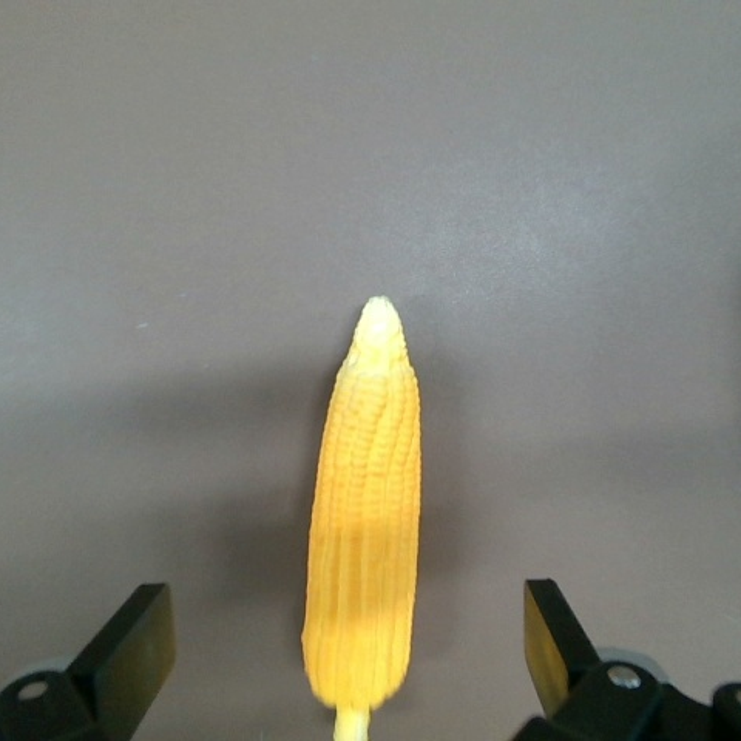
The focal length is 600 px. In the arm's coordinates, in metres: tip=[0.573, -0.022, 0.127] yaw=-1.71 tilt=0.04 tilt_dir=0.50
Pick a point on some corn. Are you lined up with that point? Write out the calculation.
Corn: pixel (366, 497)
Spot straight below the gripper: (366, 501)
Error right in the image ~ 0.001 m
Error up in the image ~ 0.001 m
Image right, in the arm's axes = (cos(yaw), sin(yaw)) = (cos(-1.71), sin(-1.71)) = (-0.139, -0.990)
Image up, in the arm's axes = (-sin(yaw), cos(yaw)) = (0.990, -0.139)
Move = error right * image right + error up * image up = 0.001 * (-0.139, -0.990) + 0.001 * (0.990, -0.139) = (0.001, -0.001) m
Target = tip + move = (0.573, -0.022) + (0.001, -0.001) = (0.574, -0.023) m
Distance to move = sqrt(0.001**2 + (-0.001)**2) = 0.001 m
Lined up (within 0.02 m)? 0.001 < 0.02, so yes
